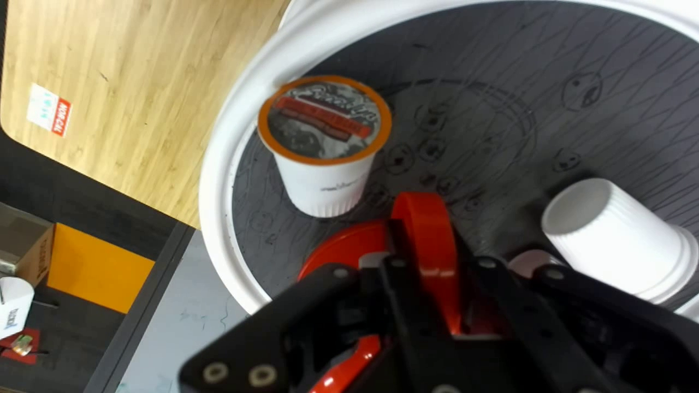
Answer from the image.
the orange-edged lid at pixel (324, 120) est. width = 48 millimetres
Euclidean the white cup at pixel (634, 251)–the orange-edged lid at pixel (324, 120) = 139 millimetres
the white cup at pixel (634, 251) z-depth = 167 millimetres
